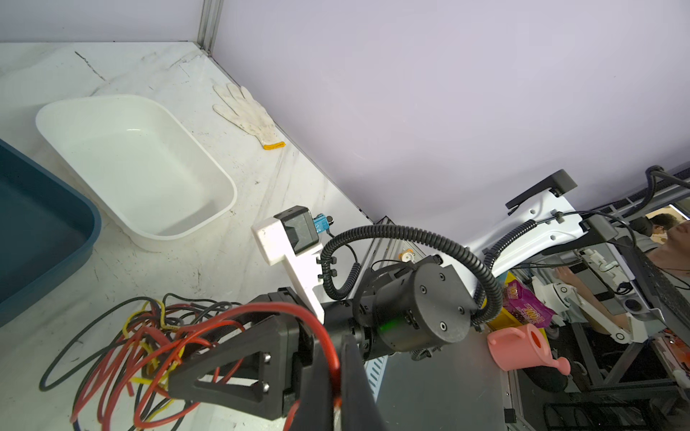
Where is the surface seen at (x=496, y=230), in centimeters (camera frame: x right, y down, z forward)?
(21.0, 2.2, 32.4)

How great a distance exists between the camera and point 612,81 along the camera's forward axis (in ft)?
1.43

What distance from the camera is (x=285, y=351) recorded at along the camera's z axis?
0.587 feet

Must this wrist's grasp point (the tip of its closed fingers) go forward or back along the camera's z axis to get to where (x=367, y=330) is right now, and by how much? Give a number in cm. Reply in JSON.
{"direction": "forward", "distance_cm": 13.6}

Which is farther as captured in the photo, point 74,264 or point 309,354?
point 74,264

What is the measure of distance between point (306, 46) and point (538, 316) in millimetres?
959

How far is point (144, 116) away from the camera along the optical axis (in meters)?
0.43

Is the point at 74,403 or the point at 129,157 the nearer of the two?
the point at 74,403

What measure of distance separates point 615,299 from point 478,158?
0.46 metres

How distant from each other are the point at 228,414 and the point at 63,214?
0.32 meters

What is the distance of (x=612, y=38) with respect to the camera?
0.41m

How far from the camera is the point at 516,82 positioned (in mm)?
489

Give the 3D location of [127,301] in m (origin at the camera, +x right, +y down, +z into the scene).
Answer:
(-0.276, 0.109, 0.317)

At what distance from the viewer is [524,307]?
2.347 feet

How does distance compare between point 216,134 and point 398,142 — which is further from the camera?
point 398,142

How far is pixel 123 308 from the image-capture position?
1.022 feet

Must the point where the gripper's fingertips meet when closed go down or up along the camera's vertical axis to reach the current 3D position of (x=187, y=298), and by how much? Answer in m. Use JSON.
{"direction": "down", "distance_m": 0.068}

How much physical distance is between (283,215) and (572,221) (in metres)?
0.34

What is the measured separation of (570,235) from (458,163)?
13.77 inches

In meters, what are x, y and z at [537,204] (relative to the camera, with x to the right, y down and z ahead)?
(0.257, -0.009, 0.313)

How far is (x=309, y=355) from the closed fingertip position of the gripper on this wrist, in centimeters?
11.4

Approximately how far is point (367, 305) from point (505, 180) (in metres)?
0.54

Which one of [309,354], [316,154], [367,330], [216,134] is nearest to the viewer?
[309,354]

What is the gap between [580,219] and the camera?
29.5 cm

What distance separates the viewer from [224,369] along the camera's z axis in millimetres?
205

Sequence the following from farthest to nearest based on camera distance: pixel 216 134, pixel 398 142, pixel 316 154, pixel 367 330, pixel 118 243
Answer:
1. pixel 316 154
2. pixel 398 142
3. pixel 216 134
4. pixel 118 243
5. pixel 367 330

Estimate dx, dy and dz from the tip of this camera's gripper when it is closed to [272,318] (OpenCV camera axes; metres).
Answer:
(-0.051, 0.026, 0.094)
